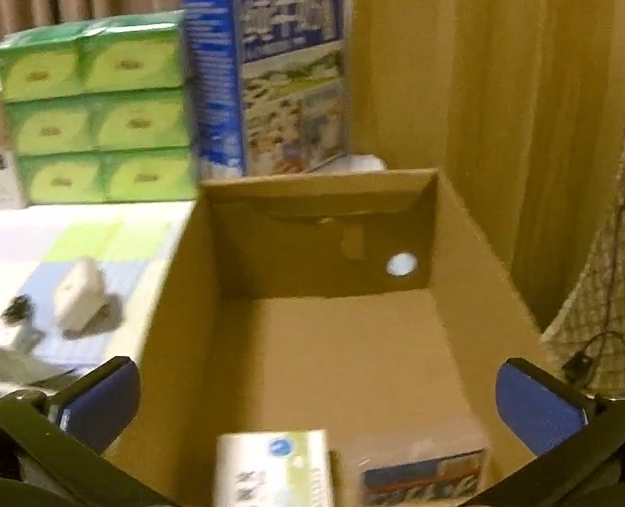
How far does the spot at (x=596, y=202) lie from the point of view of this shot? The photo places the spot at (x=596, y=202) at a depth of 91.4 cm.
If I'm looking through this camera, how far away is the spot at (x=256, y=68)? The estimated depth of the spot at (x=256, y=68) from the camera is 63.7 cm.
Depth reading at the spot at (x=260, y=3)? The depth of the spot at (x=260, y=3) is 60.2 cm.
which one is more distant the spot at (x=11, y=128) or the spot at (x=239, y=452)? As for the spot at (x=11, y=128) and the spot at (x=239, y=452), the farther away is the spot at (x=11, y=128).
